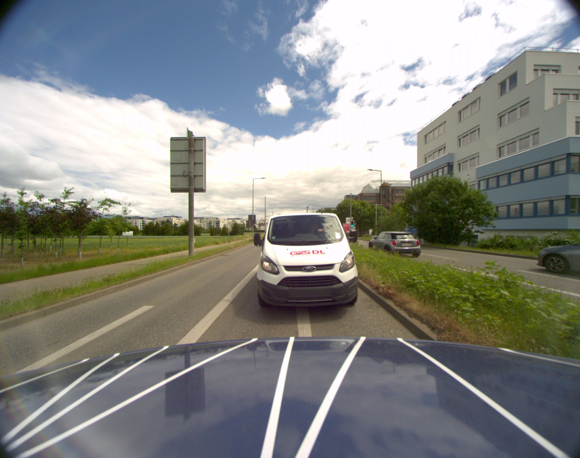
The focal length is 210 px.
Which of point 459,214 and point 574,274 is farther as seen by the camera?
point 459,214

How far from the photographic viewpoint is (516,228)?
2202 centimetres

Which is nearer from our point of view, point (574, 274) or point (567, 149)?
point (574, 274)

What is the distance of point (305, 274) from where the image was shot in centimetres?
342

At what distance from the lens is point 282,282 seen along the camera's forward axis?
3.39m

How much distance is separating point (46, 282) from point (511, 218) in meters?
37.9

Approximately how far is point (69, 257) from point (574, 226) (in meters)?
45.7

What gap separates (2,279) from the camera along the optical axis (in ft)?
29.7

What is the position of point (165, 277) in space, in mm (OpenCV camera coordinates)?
(-4589, 1817, 7773)

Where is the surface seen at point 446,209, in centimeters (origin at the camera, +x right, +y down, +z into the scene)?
(1232, -154, 1640)

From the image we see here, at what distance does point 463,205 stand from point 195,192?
18.8m

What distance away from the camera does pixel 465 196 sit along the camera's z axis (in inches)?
629

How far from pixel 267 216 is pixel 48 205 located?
1652 inches

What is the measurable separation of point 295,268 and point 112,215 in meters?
23.5

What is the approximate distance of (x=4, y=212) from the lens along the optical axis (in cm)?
1811

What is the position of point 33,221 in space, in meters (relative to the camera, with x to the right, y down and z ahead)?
(-19.81, -0.57, 16.42)

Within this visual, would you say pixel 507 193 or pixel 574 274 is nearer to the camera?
pixel 574 274

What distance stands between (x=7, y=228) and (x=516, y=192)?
154ft

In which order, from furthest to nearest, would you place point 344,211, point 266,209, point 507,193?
point 344,211, point 266,209, point 507,193

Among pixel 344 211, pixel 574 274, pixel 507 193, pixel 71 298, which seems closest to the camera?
pixel 71 298

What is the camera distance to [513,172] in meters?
22.7

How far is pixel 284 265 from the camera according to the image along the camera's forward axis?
3563 millimetres

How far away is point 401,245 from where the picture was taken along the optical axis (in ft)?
32.9
